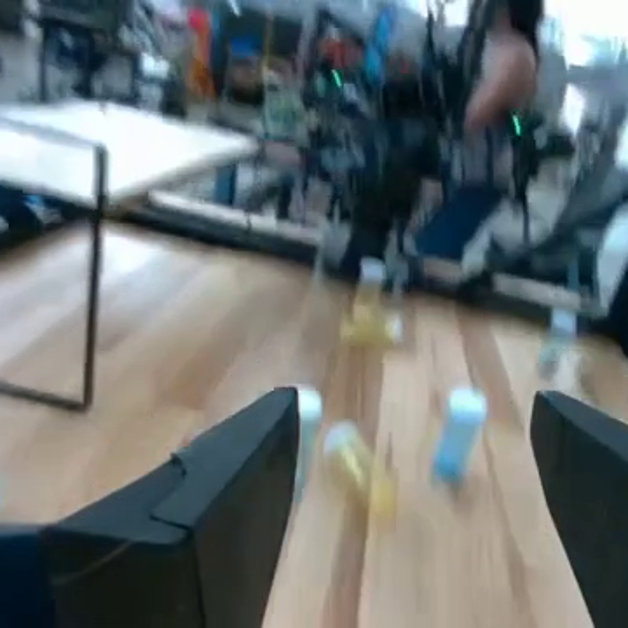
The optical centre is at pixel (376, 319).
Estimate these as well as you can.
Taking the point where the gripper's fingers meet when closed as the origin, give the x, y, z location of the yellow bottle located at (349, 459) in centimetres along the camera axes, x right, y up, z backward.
(-2.7, -7.6, -27.1)
